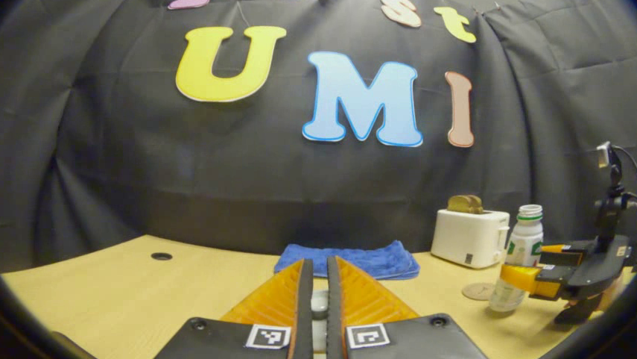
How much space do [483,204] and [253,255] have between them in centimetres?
82.0

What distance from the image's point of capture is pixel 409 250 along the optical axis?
69.5 cm

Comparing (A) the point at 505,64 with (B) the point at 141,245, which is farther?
(A) the point at 505,64

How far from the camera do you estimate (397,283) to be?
490mm

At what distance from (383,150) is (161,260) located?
27.56 inches

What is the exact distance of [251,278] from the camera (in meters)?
0.48

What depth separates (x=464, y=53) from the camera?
75.5 cm

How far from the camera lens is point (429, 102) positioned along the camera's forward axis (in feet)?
2.33

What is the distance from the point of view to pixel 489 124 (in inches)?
29.41

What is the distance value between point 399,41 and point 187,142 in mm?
838

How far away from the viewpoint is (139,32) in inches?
21.71

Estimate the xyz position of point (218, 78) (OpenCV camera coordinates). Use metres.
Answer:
(-0.305, -0.341, 0.617)

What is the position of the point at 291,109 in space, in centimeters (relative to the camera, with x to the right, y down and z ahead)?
(-7.7, -22.7, 65.2)

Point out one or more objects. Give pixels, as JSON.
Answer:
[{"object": "teapot lid", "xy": [319, 305]}]

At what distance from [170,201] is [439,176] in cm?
83.7

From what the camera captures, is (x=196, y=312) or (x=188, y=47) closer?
(x=196, y=312)

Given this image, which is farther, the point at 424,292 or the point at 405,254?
the point at 405,254

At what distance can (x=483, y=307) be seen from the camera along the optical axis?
30.5cm
